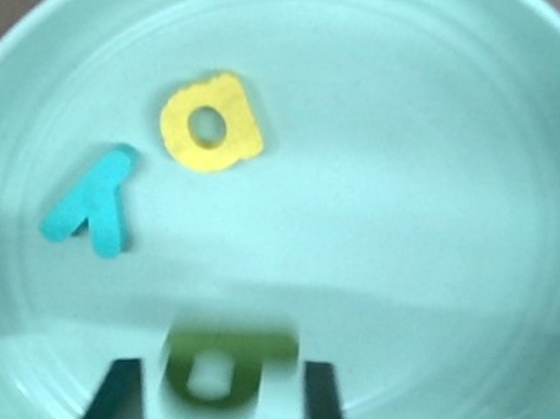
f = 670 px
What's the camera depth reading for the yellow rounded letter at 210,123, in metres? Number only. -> 0.183
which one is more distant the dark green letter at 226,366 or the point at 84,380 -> point at 84,380
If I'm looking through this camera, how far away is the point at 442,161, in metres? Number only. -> 0.192
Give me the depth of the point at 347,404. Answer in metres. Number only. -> 0.225
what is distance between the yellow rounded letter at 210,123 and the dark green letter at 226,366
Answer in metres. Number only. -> 0.070
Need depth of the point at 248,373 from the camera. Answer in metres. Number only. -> 0.142
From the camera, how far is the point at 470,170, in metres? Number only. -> 0.192
